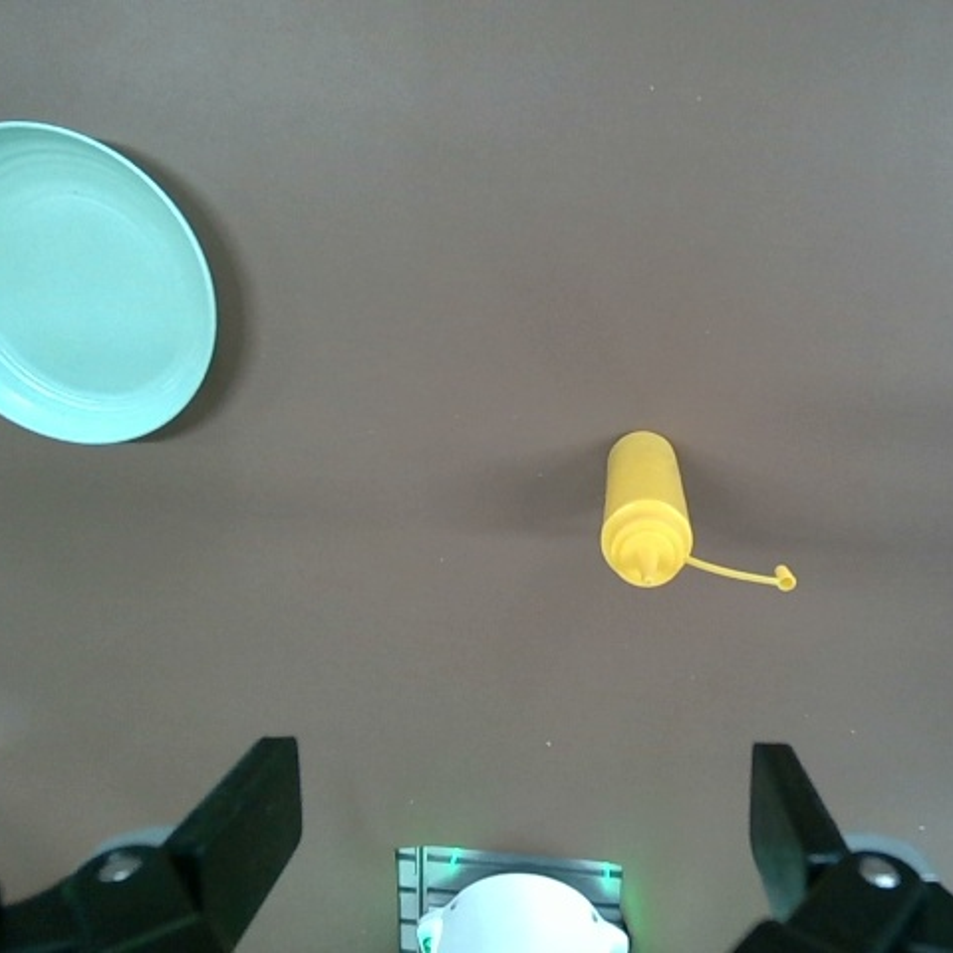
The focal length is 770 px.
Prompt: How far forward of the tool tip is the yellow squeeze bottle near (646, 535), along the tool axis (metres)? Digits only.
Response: 0.229

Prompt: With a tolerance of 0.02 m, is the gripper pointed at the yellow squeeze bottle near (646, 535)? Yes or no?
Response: No.

